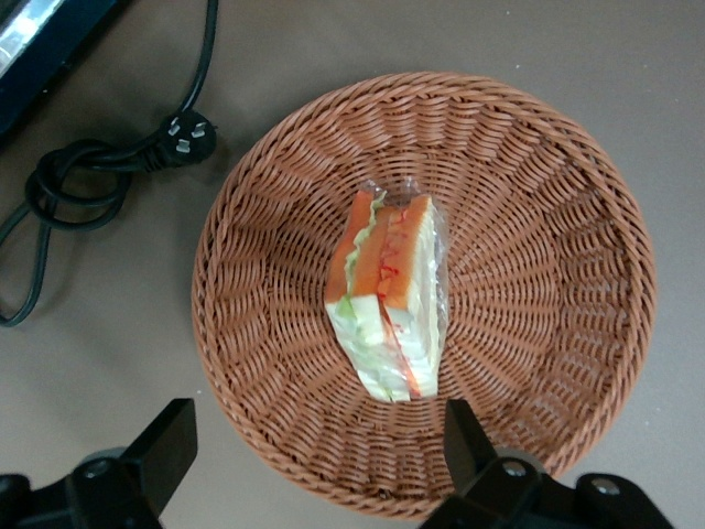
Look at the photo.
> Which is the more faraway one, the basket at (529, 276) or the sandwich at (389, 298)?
basket
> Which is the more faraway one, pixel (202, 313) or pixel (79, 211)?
pixel (79, 211)
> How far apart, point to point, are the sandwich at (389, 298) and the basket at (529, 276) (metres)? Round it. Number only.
0.16
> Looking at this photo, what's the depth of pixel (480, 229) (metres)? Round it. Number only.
0.30
